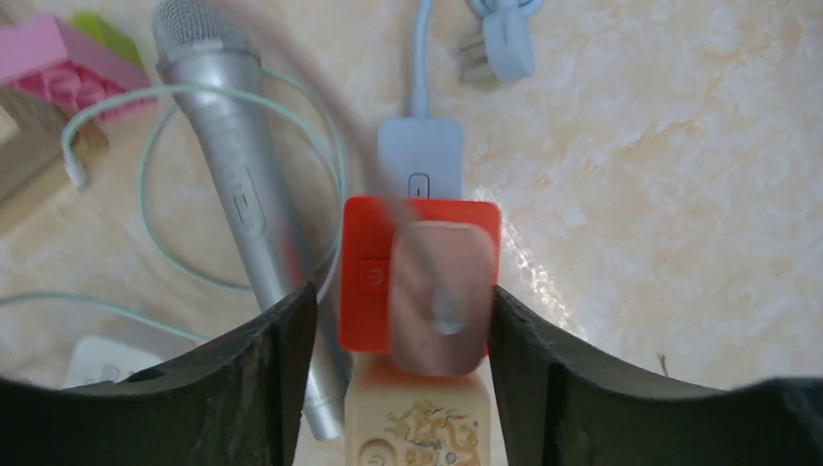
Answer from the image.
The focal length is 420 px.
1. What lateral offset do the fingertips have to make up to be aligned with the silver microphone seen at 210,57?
9.1 centimeters left, roughly.
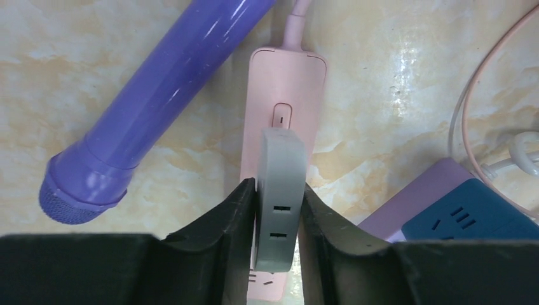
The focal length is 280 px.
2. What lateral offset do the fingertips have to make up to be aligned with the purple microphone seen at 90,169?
11.1 centimeters left, roughly.
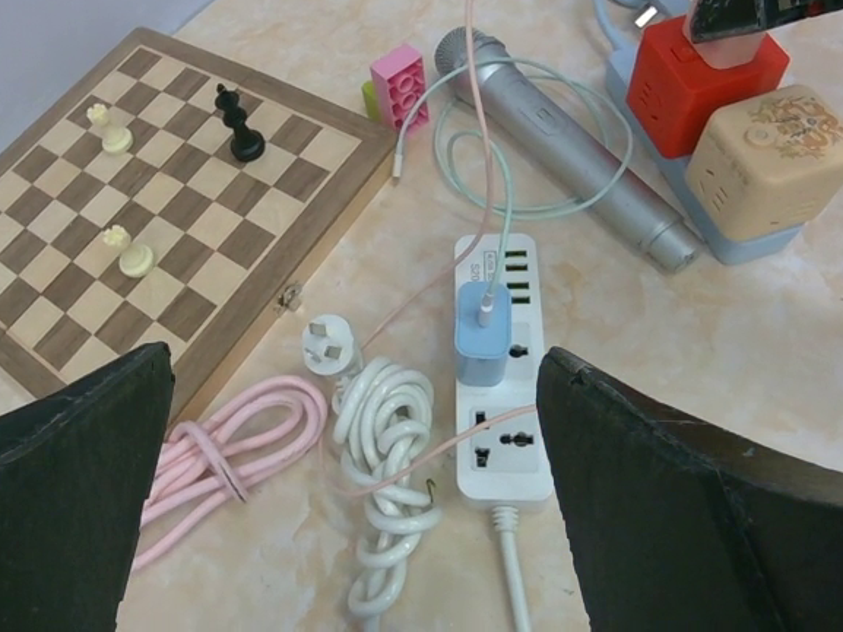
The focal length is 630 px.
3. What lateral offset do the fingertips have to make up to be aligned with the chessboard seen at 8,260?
24.9 centimeters left, roughly.
